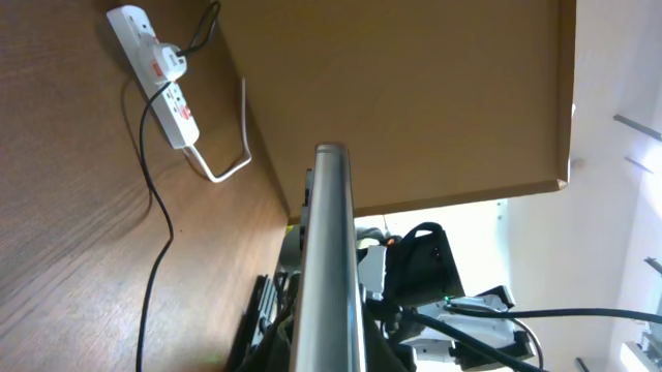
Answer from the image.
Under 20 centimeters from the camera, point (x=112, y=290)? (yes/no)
No.

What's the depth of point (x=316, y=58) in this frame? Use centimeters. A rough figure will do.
82 centimeters.

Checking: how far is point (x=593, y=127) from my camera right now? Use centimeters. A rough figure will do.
251 centimeters.

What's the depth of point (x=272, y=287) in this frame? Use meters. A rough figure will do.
0.75 meters.

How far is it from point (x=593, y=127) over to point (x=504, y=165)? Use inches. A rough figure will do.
88 inches.

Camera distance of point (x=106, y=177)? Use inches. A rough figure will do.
15 inches.

